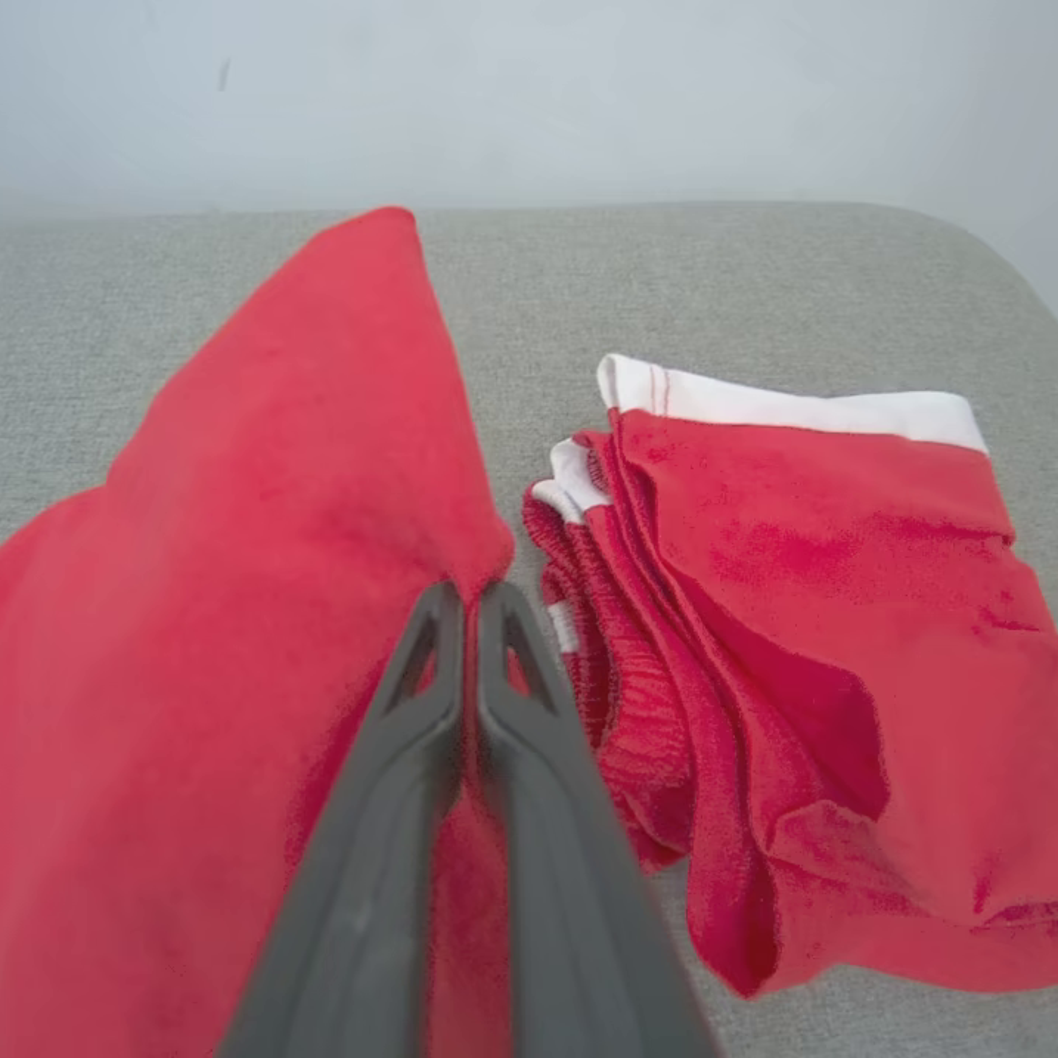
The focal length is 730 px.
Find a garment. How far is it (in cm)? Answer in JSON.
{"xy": [840, 692], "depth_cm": 15.7}
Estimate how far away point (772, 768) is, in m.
0.154
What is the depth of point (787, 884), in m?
0.151
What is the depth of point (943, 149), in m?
0.501
